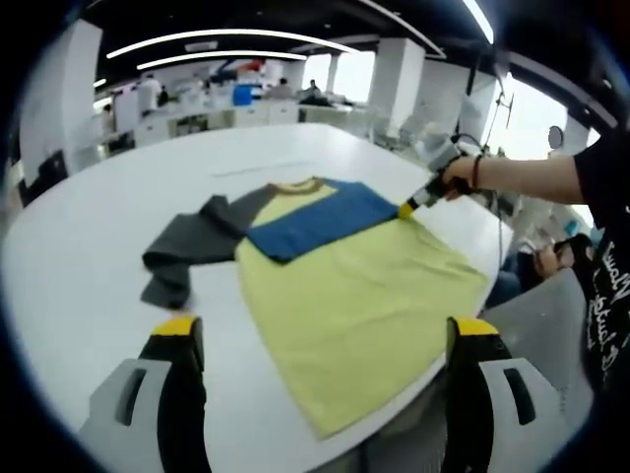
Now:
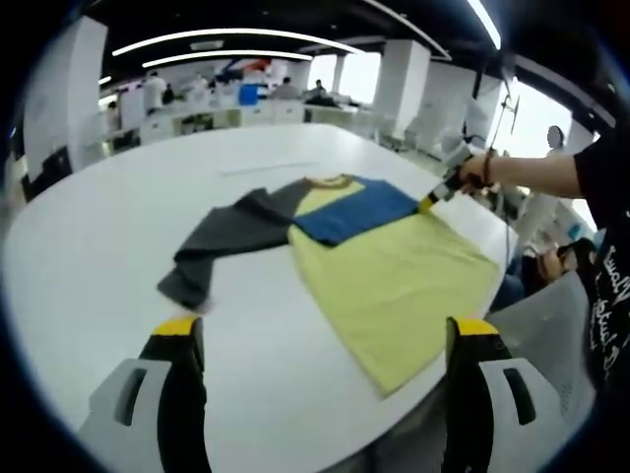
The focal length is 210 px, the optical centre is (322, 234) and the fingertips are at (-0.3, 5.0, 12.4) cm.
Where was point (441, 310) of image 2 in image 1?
[416, 336]
